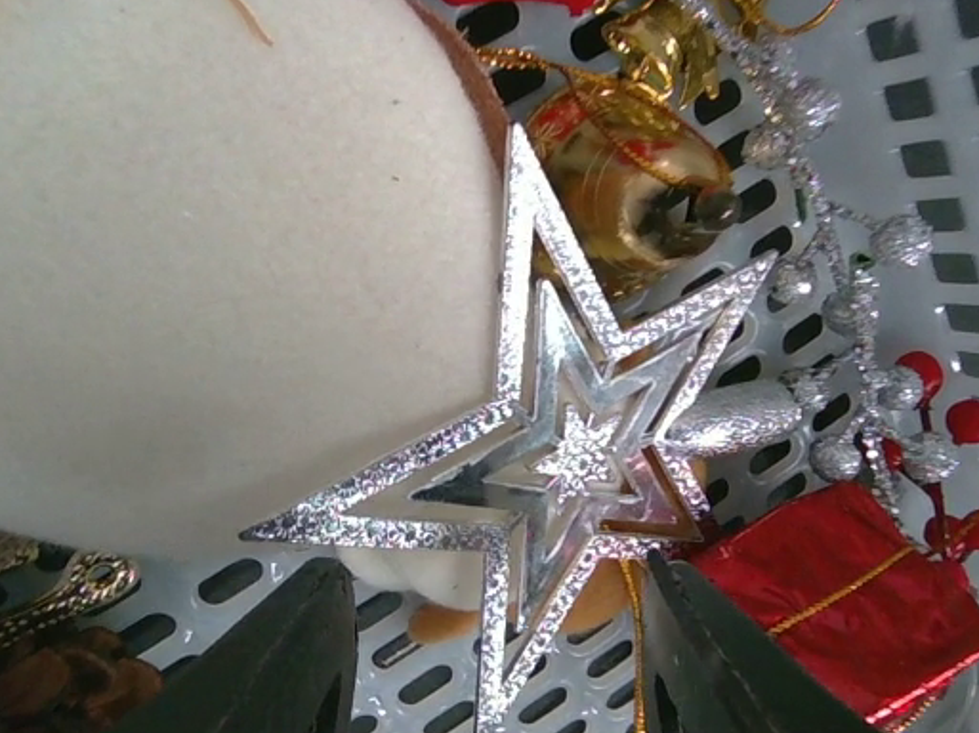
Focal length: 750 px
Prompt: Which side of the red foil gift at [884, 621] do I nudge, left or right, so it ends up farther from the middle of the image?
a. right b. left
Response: b

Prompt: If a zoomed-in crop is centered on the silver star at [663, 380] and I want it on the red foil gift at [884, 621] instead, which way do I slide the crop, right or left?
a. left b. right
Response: b

